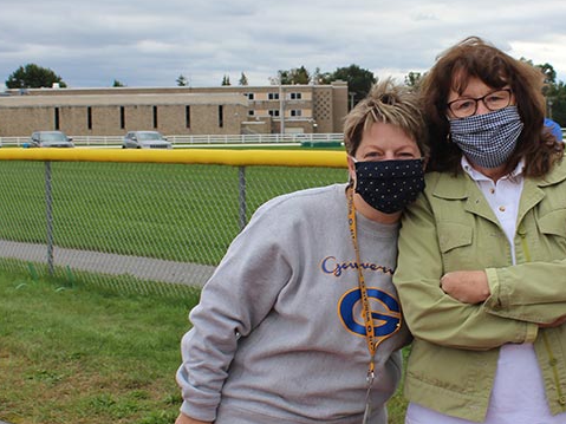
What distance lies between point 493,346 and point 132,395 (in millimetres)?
4142

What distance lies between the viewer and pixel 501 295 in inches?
91.5

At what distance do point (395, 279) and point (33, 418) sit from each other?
13.2 feet

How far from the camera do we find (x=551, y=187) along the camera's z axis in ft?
8.25

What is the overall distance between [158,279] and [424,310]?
7.64 meters

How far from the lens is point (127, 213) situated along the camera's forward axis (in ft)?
50.9

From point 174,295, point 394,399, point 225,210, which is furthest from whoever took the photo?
point 225,210

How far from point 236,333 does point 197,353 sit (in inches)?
4.5

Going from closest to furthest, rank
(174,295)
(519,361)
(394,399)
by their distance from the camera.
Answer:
(519,361), (394,399), (174,295)

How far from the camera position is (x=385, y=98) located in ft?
8.30

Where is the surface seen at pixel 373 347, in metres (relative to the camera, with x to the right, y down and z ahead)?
(0.24, 0.36, 2.54)

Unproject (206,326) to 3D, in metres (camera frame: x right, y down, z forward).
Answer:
(-0.20, 0.30, 2.53)

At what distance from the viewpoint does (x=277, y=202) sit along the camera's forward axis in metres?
2.57

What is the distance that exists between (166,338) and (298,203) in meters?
5.11

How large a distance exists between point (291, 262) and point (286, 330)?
182 mm

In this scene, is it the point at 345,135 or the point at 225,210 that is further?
the point at 225,210

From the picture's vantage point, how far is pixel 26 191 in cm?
1531

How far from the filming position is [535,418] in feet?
7.91

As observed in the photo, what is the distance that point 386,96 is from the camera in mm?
2531

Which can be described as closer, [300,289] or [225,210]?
[300,289]

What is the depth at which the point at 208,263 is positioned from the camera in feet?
34.2

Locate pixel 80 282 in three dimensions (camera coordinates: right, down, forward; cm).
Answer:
(-204, 72, 1008)
